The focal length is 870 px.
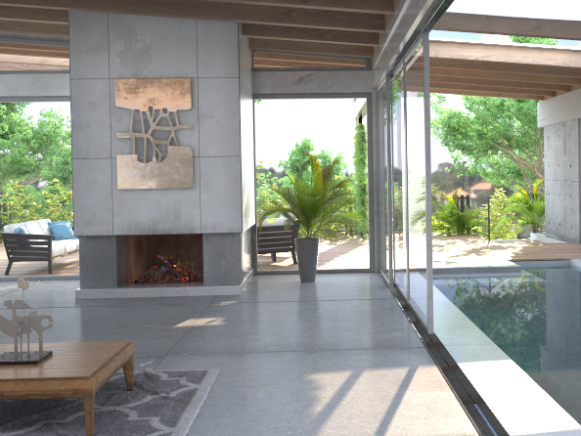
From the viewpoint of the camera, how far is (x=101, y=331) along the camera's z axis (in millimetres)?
8512

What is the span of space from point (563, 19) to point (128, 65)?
5.56 m

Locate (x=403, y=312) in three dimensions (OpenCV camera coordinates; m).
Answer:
(1.20, 1.00, 9.17)

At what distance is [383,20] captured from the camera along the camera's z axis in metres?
10.0

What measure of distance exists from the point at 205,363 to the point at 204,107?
181 inches

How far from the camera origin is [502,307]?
31.5 feet

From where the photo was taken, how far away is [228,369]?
6684mm

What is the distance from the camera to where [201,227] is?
10.8m

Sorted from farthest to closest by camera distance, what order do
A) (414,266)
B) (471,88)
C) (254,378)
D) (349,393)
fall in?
(471,88)
(414,266)
(254,378)
(349,393)

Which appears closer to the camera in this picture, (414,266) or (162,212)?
(414,266)

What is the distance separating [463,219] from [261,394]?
589 inches

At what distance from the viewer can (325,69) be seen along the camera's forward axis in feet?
41.9

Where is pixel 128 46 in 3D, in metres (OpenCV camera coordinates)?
(-1.96, -2.10, 10.76)

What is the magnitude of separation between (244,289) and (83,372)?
20.4 ft

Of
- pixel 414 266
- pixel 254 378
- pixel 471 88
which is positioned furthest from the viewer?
pixel 471 88

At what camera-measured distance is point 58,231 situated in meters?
13.1

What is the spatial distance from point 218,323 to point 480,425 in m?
4.29

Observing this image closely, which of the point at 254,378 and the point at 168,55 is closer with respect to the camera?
the point at 254,378

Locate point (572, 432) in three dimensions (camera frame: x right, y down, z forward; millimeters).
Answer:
(1568, 1197, 4739)

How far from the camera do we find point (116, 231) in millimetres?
10874

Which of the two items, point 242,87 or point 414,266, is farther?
point 242,87

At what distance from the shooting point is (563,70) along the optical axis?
1512cm

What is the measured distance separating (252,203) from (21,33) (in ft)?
13.8
